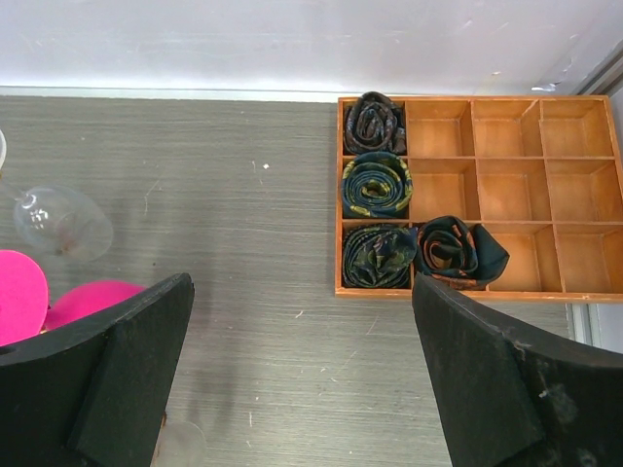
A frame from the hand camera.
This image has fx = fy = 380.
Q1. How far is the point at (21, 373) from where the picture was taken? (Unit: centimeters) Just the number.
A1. 6.1

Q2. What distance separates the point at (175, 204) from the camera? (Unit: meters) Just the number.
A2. 0.531

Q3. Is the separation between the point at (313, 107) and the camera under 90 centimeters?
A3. yep

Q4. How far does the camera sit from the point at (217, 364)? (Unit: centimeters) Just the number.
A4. 47.3

